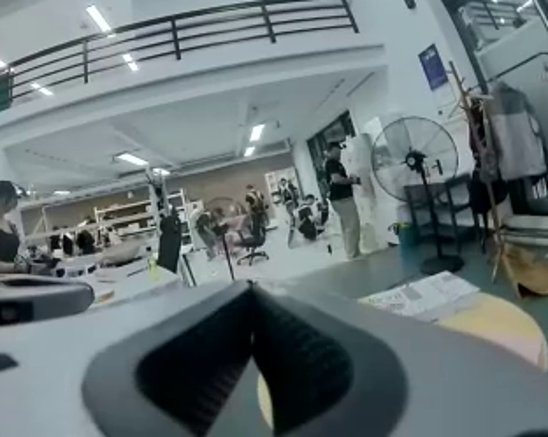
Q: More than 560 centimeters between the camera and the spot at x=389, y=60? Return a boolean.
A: false
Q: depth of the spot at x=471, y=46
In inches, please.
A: 83.5 inches or so.
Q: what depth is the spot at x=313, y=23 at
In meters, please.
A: 3.149 meters.
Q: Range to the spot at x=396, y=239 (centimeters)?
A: I'd estimate 350.5 centimeters.
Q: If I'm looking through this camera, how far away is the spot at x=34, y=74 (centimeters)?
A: I'd estimate 246.4 centimeters.
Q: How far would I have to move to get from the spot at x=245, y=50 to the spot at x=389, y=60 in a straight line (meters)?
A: It comes to 2.016 meters.
